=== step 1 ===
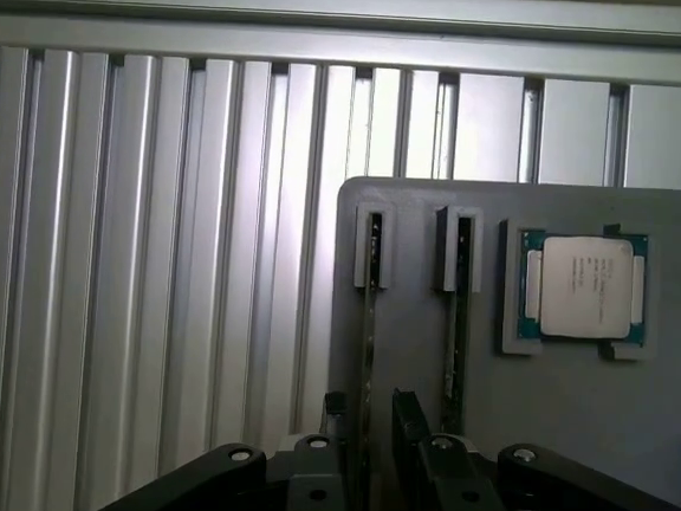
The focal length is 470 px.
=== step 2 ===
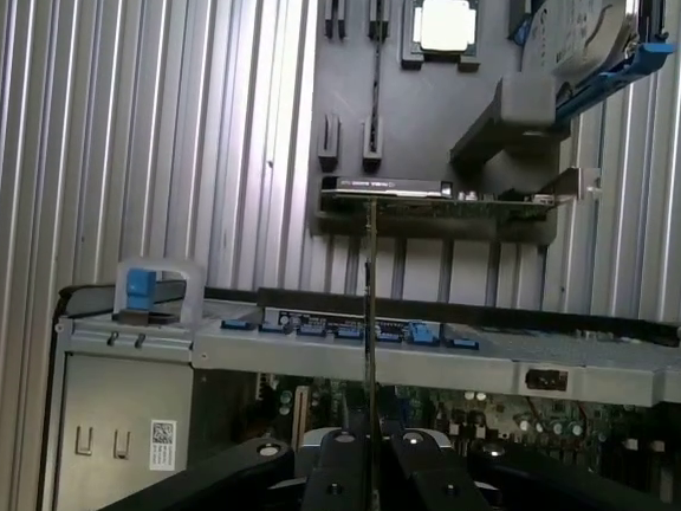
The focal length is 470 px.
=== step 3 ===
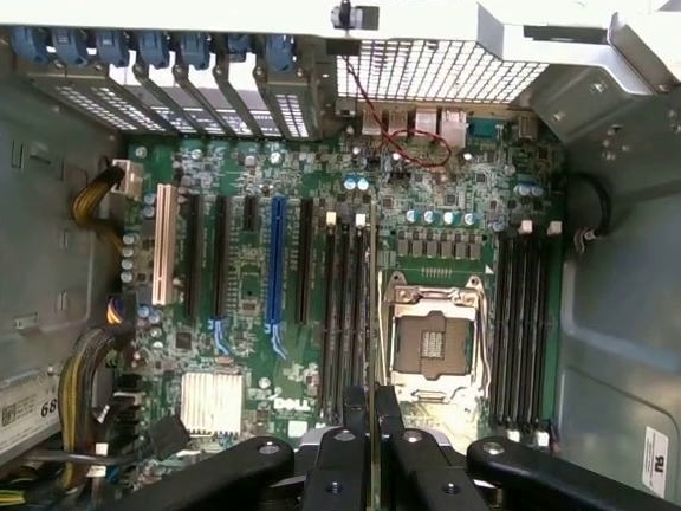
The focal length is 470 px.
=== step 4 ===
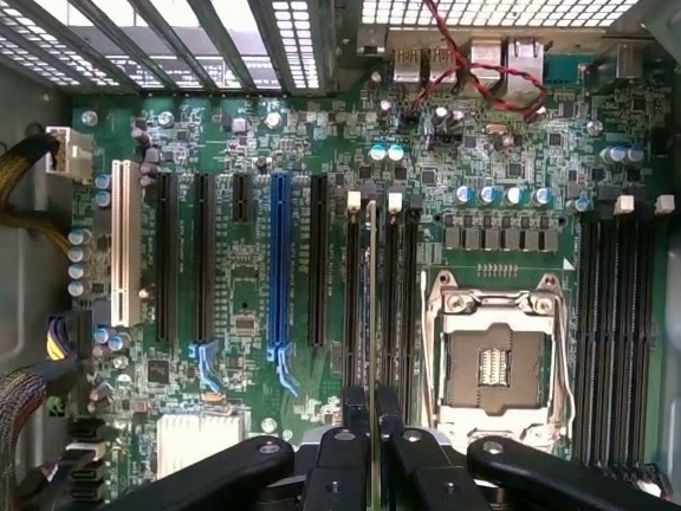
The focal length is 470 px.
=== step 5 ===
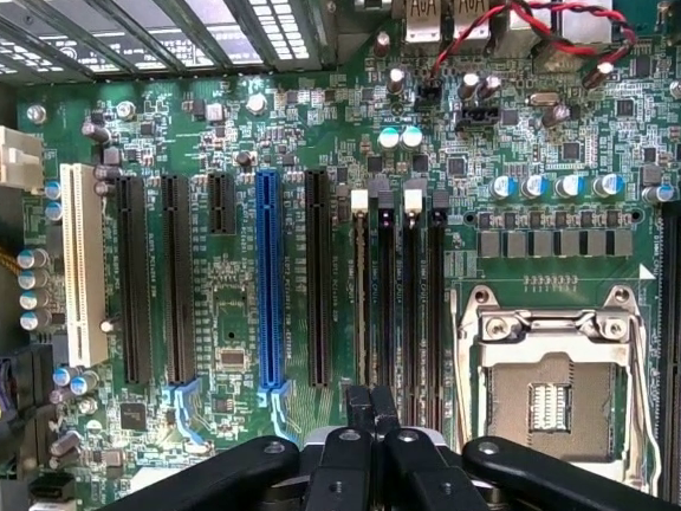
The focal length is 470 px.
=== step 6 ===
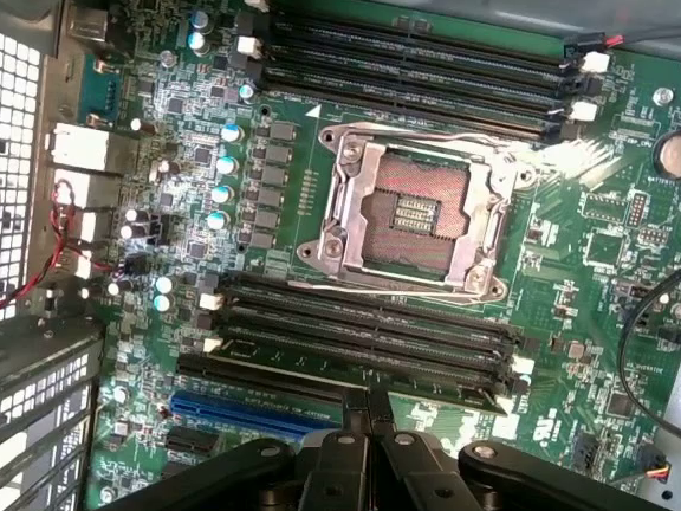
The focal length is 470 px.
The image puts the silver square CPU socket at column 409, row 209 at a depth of 22.1 cm.
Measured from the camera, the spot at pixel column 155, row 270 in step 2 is 26.0 cm away.
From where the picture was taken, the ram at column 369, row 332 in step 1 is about 19.6 cm away.
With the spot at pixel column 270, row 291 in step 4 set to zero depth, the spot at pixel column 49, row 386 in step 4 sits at -6.1 cm.
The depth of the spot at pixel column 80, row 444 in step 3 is 26.1 cm.
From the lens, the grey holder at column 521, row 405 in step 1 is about 20.6 cm away.
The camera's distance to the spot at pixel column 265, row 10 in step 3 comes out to 19.1 cm.
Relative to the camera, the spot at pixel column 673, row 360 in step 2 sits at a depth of 26.5 cm.
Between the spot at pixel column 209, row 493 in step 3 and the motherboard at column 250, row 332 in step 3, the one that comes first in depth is the spot at pixel column 209, row 493 in step 3.
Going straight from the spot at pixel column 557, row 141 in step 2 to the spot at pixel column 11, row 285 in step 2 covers 46.7 cm.
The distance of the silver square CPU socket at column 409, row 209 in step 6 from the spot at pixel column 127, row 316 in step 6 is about 15.2 cm.
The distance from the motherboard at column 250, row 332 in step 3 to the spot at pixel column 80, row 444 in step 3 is 12.6 cm.
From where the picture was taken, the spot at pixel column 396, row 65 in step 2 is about 39.3 cm away.
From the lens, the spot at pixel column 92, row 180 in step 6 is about 20.2 cm away.
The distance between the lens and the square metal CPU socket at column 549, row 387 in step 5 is 19.1 cm.
